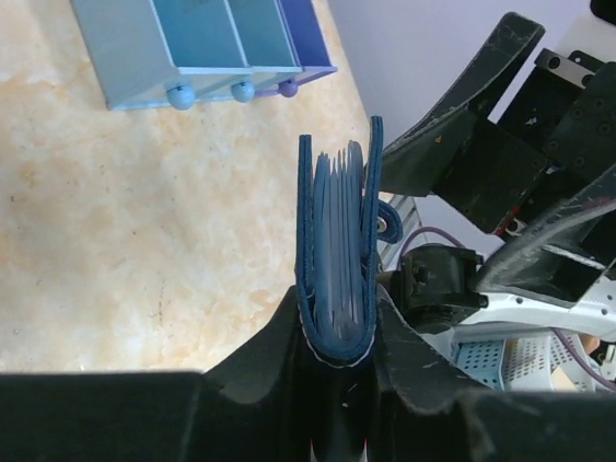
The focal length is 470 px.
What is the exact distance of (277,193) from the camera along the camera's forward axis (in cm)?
48.5

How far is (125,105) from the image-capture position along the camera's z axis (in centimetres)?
33.8

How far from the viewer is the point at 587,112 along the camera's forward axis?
214 millimetres

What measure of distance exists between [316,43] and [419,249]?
9.21 inches

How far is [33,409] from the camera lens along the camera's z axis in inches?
1.35

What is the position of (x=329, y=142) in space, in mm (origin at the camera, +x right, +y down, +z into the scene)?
(28, -112, 601)

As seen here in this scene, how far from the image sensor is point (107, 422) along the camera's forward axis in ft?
0.11

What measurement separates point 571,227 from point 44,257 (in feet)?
0.91

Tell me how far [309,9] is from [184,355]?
345mm

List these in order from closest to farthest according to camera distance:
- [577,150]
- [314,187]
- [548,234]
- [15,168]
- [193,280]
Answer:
[314,187] < [548,234] < [577,150] < [15,168] < [193,280]

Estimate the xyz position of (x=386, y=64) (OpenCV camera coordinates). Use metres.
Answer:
(0.122, -0.258, 0.725)

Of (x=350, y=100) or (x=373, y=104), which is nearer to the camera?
(x=350, y=100)

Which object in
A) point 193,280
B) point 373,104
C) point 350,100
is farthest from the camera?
point 373,104

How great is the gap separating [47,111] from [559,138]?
29.3 centimetres

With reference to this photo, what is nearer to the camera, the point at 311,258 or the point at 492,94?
the point at 311,258

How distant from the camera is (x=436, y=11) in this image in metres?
0.66

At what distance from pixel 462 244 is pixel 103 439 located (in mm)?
811

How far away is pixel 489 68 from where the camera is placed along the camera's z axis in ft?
0.74

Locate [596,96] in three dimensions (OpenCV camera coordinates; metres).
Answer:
(0.135, -0.063, 0.211)

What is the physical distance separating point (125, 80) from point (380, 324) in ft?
0.93

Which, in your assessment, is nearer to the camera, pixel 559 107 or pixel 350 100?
pixel 559 107

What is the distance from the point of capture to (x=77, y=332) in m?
0.29

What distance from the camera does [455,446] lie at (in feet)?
0.12
